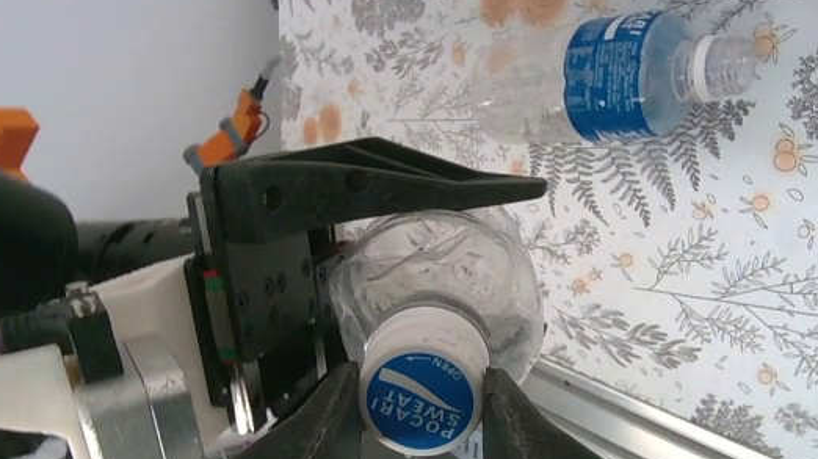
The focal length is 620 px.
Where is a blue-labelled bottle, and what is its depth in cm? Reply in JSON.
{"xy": [626, 77], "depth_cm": 31.1}
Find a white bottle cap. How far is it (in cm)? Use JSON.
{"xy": [427, 353], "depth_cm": 13.5}
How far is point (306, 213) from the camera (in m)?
0.188
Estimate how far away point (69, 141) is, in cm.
62.2
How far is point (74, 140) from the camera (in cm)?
62.5
